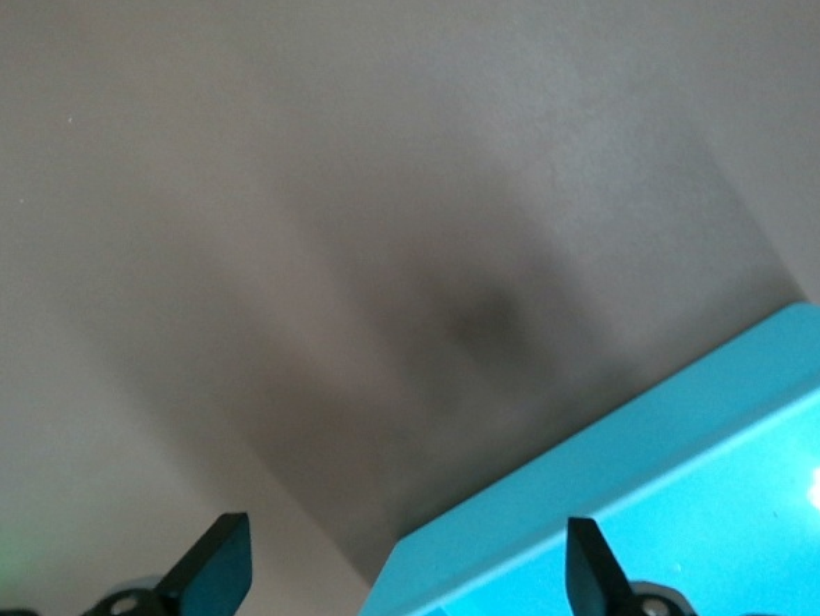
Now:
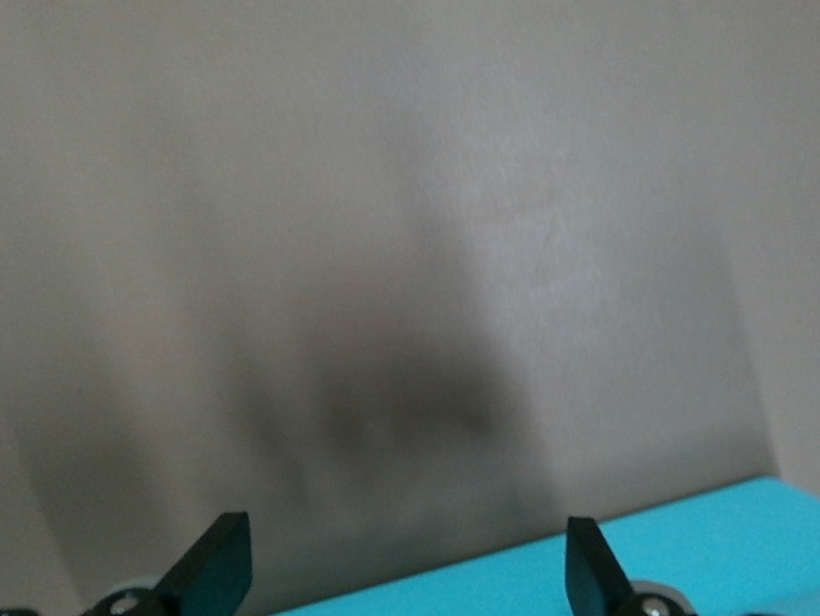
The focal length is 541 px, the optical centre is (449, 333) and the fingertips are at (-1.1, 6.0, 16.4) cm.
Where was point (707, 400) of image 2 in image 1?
[725, 259]
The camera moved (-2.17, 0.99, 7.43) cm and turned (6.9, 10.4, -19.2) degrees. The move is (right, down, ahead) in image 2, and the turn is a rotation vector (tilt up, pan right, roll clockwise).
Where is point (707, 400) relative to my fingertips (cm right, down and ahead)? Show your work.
Same point in image 1: (725, 259)
Lens distortion: small
Corrected for the turn = (725, 259) rotated by (-6.9, -10.4, 19.2) degrees = (610, 399)
Shift in x = 610 − 707 = -97 px
Pixels from centre = 610 − 449 = 161 px
Depth = (focal length × move right − pixels from centre × move ahead) / shift = (541 × (-2.17) − 161 × 7.43) / (-97) = (-1173.97 − 1196.23) / (-97) = -2370.2 / (-97) = 24.4 cm
Right of the camera ≈ 11.8 cm
Down from the camera ≈ 3.0 cm
From the fingertips = (right, down, depth) − fingertips = (11.8, 3.0, 24.4) − (-1.1, 6.0, 16.4) = (12.9, -3.0, 8.0) cm
Would the fingertips close on that exact spot? no
